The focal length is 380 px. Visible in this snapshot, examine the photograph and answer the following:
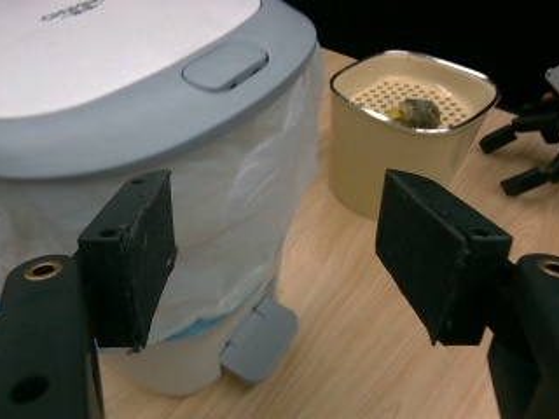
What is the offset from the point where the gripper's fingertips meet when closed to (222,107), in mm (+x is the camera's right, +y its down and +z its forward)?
(-22, -39, 23)

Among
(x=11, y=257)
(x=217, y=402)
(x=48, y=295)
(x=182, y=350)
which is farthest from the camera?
(x=217, y=402)

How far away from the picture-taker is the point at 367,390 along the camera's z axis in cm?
30.4

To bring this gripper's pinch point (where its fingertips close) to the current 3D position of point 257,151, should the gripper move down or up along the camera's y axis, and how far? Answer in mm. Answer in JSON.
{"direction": "up", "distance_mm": 27}

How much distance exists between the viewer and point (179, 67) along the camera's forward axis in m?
0.145

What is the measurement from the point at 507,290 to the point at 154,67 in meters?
0.136

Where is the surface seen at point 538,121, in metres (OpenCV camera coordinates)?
(0.304, -0.104, 0.467)

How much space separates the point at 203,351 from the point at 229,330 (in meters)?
0.025

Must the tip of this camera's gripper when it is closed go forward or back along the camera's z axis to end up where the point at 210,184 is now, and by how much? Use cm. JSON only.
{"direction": "forward", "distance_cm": 3.6}

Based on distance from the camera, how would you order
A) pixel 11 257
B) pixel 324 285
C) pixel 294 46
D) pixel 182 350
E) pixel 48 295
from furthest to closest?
pixel 324 285, pixel 182 350, pixel 294 46, pixel 11 257, pixel 48 295

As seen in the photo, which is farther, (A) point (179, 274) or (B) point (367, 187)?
(B) point (367, 187)

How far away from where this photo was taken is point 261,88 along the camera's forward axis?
0.145 metres

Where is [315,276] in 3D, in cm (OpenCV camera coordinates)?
(3.4, 6.6, 37.7)

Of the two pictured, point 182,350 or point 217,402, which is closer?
point 182,350

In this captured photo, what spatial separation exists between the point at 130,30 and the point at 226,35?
45mm

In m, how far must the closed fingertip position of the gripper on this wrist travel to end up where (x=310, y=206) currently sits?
0.336

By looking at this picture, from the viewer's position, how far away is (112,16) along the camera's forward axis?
17.9 centimetres

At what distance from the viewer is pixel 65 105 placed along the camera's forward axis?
12.4 centimetres

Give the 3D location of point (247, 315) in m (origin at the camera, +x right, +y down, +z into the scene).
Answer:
(-0.026, 0.085, 0.303)

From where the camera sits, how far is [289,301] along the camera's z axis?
1.172ft

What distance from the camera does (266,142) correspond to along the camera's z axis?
0.161 meters

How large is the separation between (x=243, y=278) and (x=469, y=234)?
0.143 meters

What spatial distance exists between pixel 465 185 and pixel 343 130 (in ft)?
0.632

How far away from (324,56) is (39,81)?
662 mm

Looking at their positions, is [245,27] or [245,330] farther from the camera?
[245,330]

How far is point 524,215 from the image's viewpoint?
44.4 centimetres

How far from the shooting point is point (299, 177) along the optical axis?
0.672 ft
